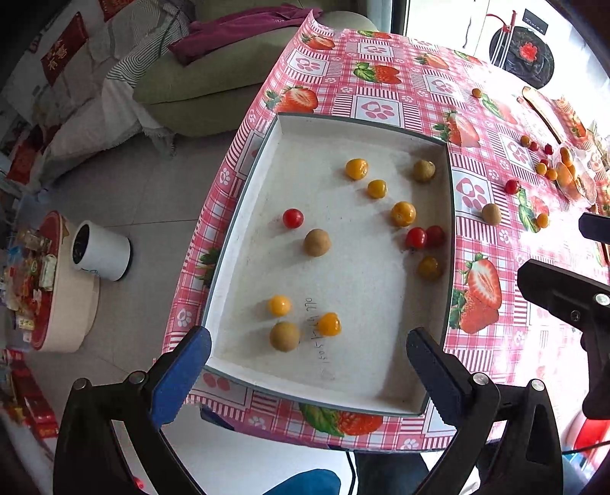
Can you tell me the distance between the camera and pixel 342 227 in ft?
0.764

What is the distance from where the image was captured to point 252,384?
0.582 feet

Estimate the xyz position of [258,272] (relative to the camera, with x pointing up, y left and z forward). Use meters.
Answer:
(-0.012, 0.049, 0.230)

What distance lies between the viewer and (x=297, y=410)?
0.195 m

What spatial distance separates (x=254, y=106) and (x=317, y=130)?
86 millimetres

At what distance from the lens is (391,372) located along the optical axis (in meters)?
0.194

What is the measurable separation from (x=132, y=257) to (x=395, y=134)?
3.876 ft

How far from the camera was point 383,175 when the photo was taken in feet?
0.805

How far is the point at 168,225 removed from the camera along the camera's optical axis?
0.931m

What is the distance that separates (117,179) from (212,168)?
777 millimetres

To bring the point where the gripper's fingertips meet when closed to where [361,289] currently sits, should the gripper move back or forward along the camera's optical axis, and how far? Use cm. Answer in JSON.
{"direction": "forward", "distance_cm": 8.5}

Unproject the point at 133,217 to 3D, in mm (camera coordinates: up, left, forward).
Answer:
(228, 919, 979)

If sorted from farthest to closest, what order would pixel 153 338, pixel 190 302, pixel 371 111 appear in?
pixel 153 338
pixel 371 111
pixel 190 302

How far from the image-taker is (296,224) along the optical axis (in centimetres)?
22.5

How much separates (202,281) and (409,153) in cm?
28.1

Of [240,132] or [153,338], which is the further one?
[153,338]

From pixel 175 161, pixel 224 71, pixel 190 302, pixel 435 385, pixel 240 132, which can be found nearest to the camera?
pixel 435 385

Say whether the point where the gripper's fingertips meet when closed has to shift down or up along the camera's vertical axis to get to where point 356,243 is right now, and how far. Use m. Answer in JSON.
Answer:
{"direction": "up", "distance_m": 0.052}

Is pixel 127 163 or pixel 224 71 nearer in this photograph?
pixel 224 71

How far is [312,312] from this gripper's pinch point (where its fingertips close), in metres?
0.085

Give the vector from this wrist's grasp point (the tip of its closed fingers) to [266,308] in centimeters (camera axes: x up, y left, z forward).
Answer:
(-1.2, 3.9, 9.0)

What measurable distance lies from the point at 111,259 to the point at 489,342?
123.3cm

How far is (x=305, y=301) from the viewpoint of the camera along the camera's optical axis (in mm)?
218

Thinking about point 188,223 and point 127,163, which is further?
point 127,163

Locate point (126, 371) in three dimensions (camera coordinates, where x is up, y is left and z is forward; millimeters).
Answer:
(-533, 871, 785)

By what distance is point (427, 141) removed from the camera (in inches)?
8.91

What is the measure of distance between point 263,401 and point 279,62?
45.7cm
